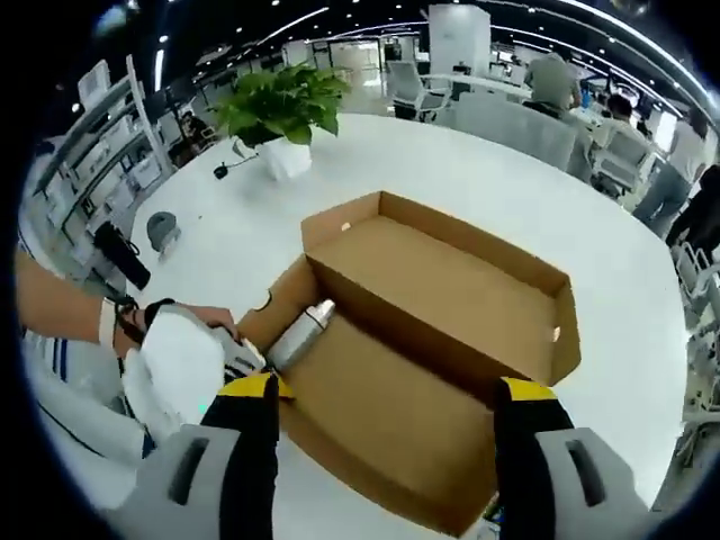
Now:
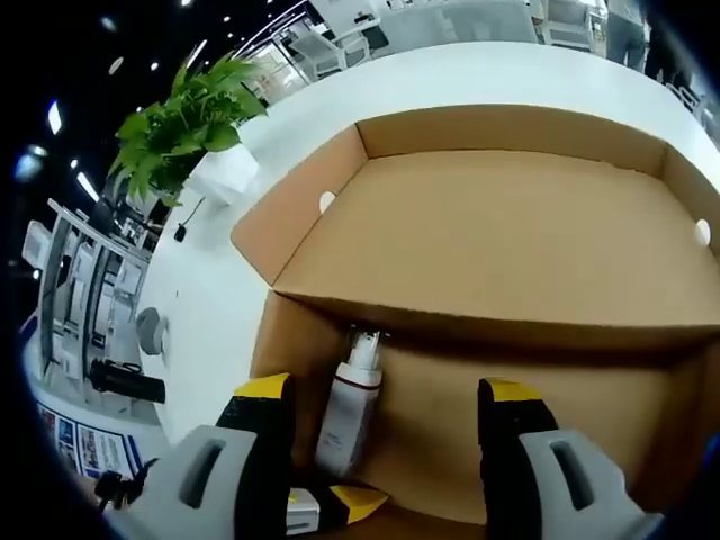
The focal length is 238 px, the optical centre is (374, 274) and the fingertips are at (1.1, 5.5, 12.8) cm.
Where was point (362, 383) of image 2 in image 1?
[319, 321]
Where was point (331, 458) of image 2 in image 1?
[278, 353]
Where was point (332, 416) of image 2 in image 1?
[292, 331]
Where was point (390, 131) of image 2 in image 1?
[398, 206]
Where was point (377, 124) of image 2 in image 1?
[392, 199]
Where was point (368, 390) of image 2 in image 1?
[319, 326]
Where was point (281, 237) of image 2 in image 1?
[318, 232]
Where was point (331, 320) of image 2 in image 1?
[318, 284]
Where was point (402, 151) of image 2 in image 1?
[399, 220]
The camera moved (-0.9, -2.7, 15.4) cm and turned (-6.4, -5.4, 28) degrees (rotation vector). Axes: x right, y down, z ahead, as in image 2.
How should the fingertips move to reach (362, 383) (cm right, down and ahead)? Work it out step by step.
Same point in image 1: (319, 321)
Lens distortion: small
Without the rotation = (319, 321) rotated by (6.4, 5.4, -28) degrees = (363, 309)
Shift in y = 309 − 383 = -74 px
Pixels from centre = 309 − 274 = 35 px
Depth = (focal length × move down − pixels from centre × move ahead) / shift = (238 × (-2.7) − 35 × 15.4) / (-74) = (-642.6 − 539) / (-74) = -1181.6 / (-74) = 16.0 cm
Right of the camera ≈ -0.9 cm
Down from the camera ≈ 7.9 cm
From the fingertips = (right, down, depth) − fingertips = (-0.9, 7.9, 16.0) − (1.1, 5.5, 12.8) = (-2.0, 2.4, 3.2) cm
Between the fingers? no
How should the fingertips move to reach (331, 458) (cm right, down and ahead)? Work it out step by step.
Same point in image 1: (278, 353)
Lens distortion: too large to triangulate
Depth ≈ 13.7 cm
Right of the camera ≈ -3.3 cm
Down from the camera ≈ 13.9 cm
From the fingertips = (right, down, depth) − fingertips = (-3.3, 13.9, 13.7) − (1.1, 5.5, 12.8) = (-4.4, 8.4, 0.9) cm
Between the fingers? no
